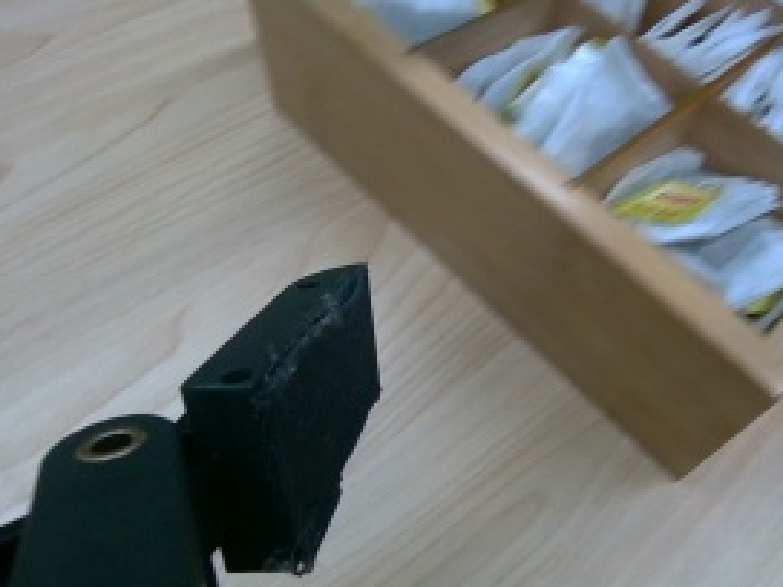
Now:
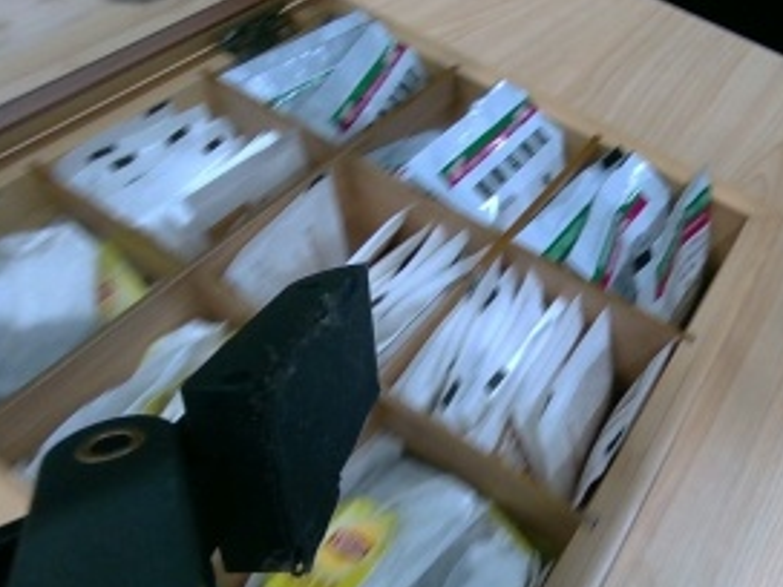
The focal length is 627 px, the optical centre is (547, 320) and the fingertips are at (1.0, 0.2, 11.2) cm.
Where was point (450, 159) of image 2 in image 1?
out of view
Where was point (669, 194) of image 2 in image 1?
out of view
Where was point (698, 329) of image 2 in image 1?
out of view
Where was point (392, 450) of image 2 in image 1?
[695, 160]
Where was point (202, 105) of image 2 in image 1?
out of view
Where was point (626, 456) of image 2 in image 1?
out of view
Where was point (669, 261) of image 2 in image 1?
out of view
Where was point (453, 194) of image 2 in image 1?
out of view
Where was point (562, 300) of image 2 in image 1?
out of view
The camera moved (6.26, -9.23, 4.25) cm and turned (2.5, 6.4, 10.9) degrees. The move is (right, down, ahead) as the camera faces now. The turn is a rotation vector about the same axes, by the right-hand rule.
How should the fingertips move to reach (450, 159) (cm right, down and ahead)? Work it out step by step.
In image 1: out of view, so can't triangulate
Depth ≈ 22.7 cm
Right of the camera = (x − centre x) × depth / focal length = (450 − 547) × 22.7 / 627 = -3.5 cm
Down from the camera = (y − centre y) × depth / focal length = (159 − 320) × 22.7 / 627 = -5.8 cm
From the fingertips = (right, down, depth) − fingertips = (-3.5, -5.8, 22.7) − (1.0, 0.2, 11.2) = (-4.5, -6.0, 11.5) cm
Between the fingers? no
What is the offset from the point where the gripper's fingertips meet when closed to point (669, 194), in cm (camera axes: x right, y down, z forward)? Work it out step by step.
In image 1: out of view, so can't triangulate
Depth ≈ 24.7 cm
Right of the camera = (x − centre x) × depth / focal length = (669 − 547) × 24.7 / 627 = 4.8 cm
Down from the camera = (y − centre y) × depth / focal length = (194 − 320) × 24.7 / 627 = -5.0 cm
From the fingertips = (right, down, depth) − fingertips = (4.8, -5.0, 24.7) − (1.0, 0.2, 11.2) = (3.8, -5.2, 13.5) cm
Between the fingers? no
